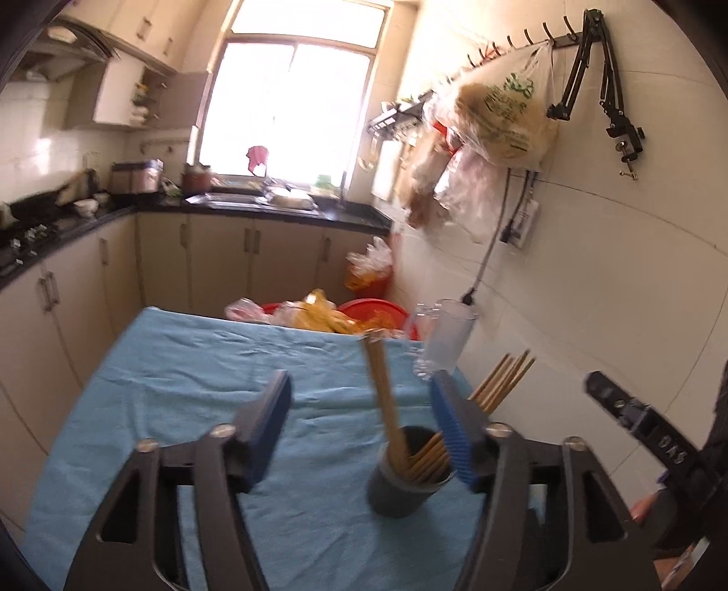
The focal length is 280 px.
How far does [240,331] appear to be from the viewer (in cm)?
52.2

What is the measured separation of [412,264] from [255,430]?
112.4cm

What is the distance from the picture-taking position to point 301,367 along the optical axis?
480 millimetres

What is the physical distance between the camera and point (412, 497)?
237 mm

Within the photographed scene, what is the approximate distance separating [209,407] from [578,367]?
0.62 meters

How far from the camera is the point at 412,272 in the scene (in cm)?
114.4

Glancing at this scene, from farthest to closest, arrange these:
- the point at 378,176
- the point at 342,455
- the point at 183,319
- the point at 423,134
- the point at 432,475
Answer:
the point at 378,176, the point at 423,134, the point at 183,319, the point at 342,455, the point at 432,475

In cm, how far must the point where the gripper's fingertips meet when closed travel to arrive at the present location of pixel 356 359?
41.5

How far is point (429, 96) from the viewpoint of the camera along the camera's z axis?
2.673 ft

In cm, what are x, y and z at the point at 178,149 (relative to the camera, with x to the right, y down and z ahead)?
(-127.8, -107.1, 142.5)

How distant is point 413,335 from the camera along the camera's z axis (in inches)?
36.68

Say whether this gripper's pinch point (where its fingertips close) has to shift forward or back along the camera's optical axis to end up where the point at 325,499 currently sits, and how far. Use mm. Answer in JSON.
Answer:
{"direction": "forward", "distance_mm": 140}

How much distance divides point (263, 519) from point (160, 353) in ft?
1.11

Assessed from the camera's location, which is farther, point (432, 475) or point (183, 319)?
point (183, 319)

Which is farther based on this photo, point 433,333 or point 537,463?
point 433,333

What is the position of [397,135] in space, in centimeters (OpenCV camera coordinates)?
(20.8, -96.0, 139.5)

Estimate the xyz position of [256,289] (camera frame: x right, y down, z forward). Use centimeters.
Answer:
(-57.9, -7.1, 147.4)

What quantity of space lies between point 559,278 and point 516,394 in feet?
0.89

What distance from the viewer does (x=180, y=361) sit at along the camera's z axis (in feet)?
1.31

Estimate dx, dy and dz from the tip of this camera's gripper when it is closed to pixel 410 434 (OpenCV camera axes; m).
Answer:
(0.055, 0.112, 0.154)

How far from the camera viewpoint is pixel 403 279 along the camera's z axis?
4.030ft

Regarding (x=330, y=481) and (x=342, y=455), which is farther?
(x=342, y=455)

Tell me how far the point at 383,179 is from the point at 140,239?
1.47 meters

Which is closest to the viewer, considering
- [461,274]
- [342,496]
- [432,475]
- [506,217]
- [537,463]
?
[537,463]

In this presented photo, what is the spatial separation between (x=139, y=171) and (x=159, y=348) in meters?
1.28

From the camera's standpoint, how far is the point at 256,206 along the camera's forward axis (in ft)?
4.50

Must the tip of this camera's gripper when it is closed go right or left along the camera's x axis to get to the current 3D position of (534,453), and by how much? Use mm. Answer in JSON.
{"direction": "right", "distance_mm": 57}
